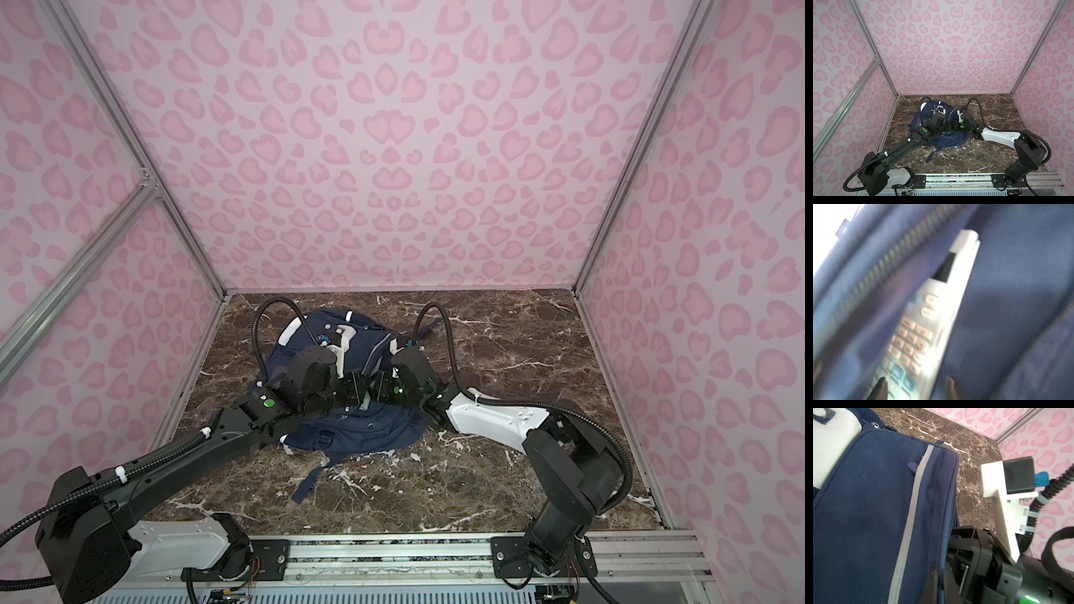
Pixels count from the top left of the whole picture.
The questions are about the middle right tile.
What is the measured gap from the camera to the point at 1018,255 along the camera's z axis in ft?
0.349

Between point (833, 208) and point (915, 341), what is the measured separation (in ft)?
2.124

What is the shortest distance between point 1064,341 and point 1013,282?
41mm

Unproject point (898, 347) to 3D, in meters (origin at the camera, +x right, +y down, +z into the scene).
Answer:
(-0.035, 0.032, 0.112)

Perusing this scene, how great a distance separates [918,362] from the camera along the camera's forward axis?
109 mm

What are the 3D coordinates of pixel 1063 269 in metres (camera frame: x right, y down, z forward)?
(0.066, -0.018, 0.098)

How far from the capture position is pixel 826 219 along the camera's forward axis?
1.508 feet

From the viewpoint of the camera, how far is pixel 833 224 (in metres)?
0.482

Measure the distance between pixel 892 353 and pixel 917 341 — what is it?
0.075 ft

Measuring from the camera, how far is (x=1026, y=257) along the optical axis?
0.343ft

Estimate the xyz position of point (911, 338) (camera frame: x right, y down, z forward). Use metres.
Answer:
(-0.025, 0.025, 0.111)

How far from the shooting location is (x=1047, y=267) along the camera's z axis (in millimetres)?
100

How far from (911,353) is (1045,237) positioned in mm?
111

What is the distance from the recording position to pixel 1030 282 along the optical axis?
10.4cm

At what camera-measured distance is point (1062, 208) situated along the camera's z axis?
0.319 ft

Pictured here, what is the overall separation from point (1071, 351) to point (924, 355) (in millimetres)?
86

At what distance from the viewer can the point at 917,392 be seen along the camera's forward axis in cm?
10.8

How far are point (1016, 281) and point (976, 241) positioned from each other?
0.035 meters
